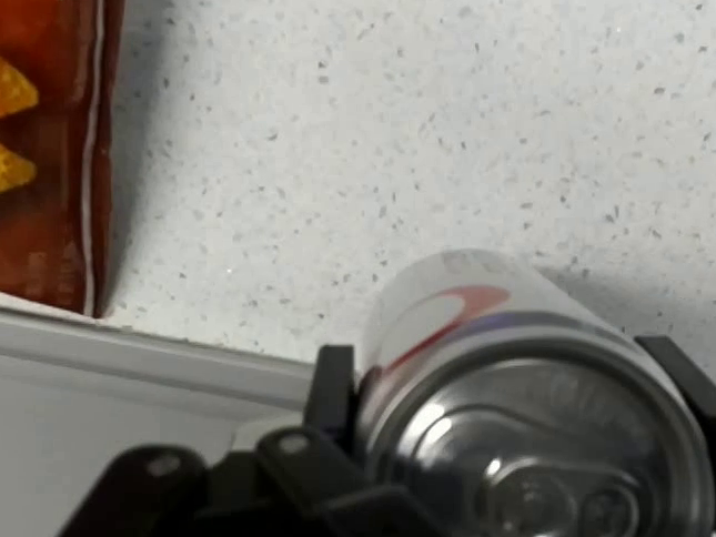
**Question:** what is distance of the spot at (484, 366) to the camera
A) 0.07 m B) 0.13 m
**Answer:** B

**Question:** If you stretched a string from the spot at (306, 469) straight to the spot at (264, 300), how long would it be?
A) 0.16 m B) 0.30 m
**Answer:** A

**Question:** Report the depth value at the spot at (306, 469).
A) 0.07 m B) 0.12 m C) 0.19 m
**Answer:** B

